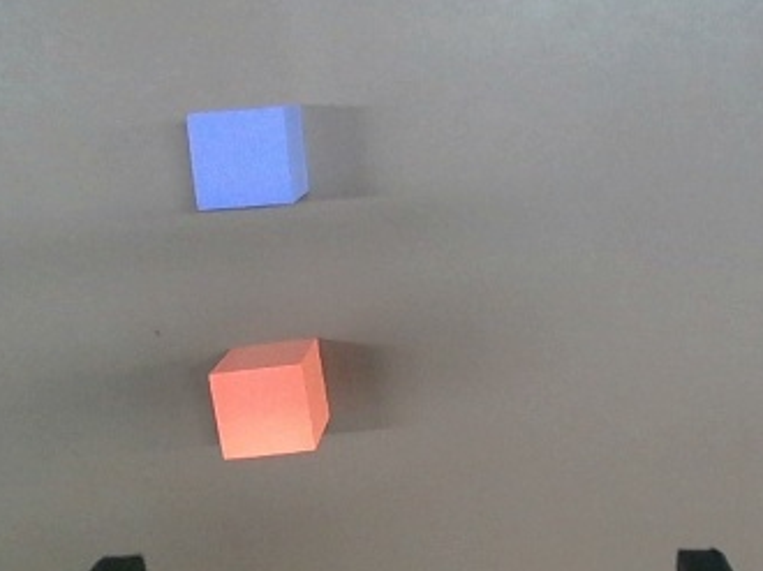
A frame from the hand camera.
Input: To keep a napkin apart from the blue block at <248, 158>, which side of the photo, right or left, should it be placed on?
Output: Right.
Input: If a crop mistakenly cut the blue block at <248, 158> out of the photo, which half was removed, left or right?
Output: Left.
